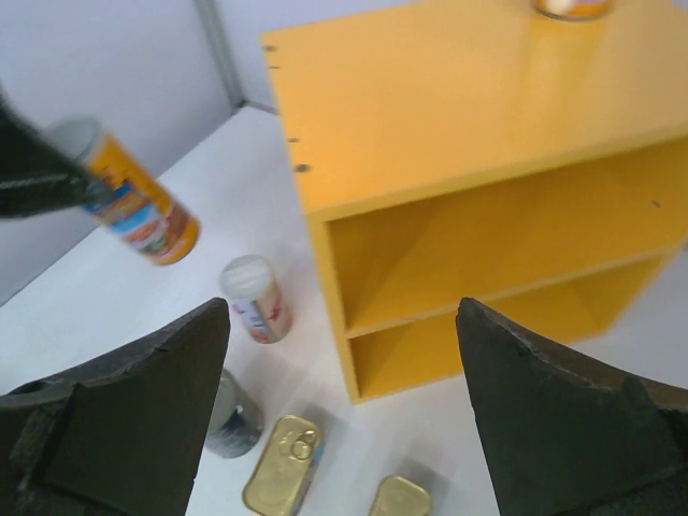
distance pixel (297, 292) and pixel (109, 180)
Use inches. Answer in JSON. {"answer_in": 13.5}
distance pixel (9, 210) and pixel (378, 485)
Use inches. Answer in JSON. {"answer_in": 16.9}
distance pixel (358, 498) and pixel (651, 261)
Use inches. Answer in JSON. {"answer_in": 15.8}
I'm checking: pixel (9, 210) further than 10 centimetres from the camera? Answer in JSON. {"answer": true}
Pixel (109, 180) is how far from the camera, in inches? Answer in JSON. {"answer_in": 12.8}
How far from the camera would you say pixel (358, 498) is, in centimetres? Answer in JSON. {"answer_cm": 45.9}
